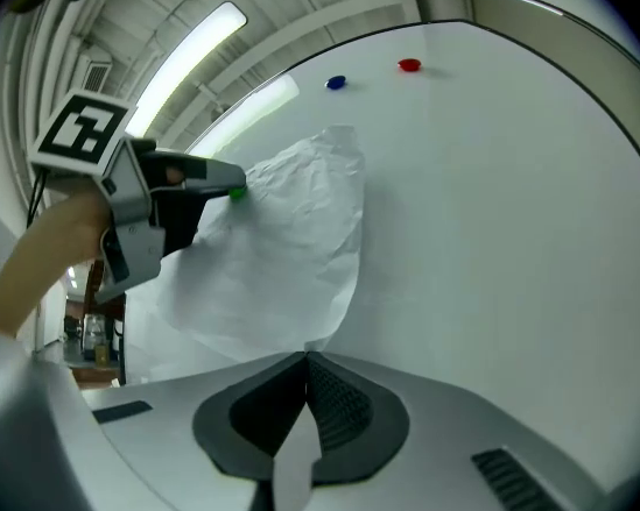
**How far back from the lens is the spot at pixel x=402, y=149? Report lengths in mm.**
approximately 126 millimetres

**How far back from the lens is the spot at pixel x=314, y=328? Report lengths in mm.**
approximately 131 millimetres

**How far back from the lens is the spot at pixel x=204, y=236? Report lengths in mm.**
approximately 203 millimetres

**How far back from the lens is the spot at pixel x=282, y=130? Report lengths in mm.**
approximately 204 millimetres

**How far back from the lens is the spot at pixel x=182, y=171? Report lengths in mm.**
approximately 118 millimetres

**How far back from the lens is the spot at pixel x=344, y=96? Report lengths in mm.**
approximately 177 millimetres

